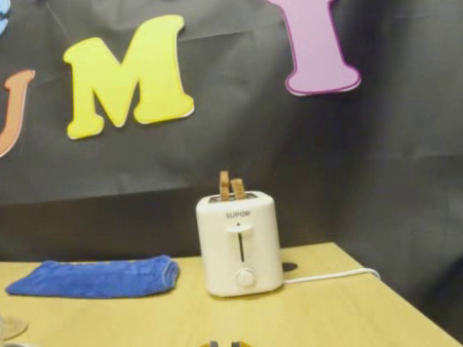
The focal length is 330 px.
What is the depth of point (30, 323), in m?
0.409
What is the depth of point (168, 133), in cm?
74.2
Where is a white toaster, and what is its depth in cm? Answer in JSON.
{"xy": [238, 222], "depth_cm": 49.0}
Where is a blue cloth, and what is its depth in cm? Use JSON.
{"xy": [128, 278], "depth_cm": 59.3}
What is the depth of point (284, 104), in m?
0.668
